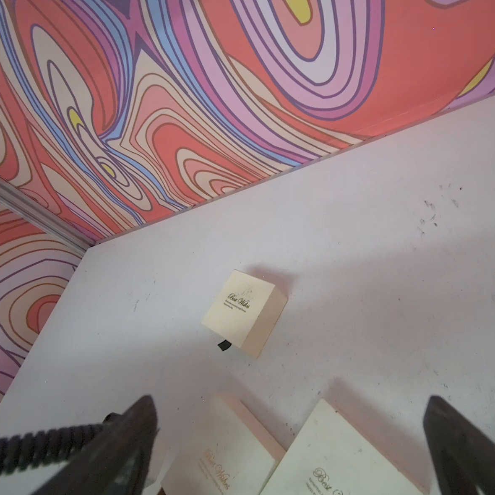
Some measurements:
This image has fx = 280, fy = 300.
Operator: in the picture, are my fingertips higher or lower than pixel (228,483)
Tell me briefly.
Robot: The fingertips are higher in the picture.
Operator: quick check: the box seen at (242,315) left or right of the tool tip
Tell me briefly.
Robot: Left, as far as I can tell.
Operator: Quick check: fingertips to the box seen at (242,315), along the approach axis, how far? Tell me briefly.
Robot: Looks like 21.0 cm.
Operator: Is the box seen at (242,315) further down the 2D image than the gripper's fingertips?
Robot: No.
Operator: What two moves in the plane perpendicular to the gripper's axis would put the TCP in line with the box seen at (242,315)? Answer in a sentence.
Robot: Go 5.9 cm to the left and 13.0 cm down.
